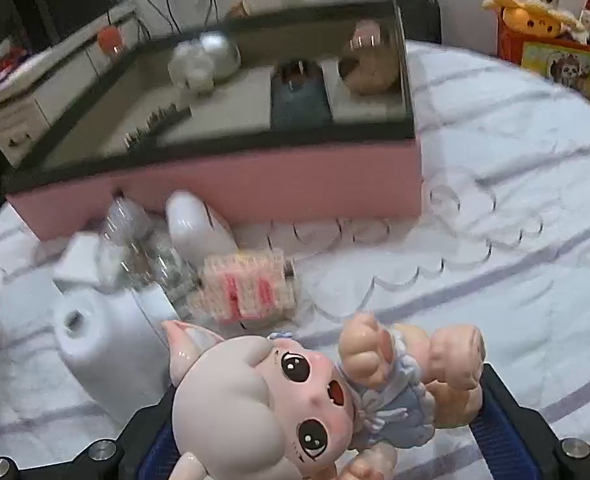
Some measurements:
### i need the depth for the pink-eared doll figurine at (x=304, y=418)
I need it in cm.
7.6 cm

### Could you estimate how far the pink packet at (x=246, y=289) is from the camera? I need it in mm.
160 mm

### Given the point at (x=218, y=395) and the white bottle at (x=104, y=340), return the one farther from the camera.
the white bottle at (x=104, y=340)

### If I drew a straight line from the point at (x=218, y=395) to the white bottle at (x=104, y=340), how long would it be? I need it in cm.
8.3 cm

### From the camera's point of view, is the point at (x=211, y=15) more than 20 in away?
yes

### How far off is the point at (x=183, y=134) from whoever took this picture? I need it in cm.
31.2 cm

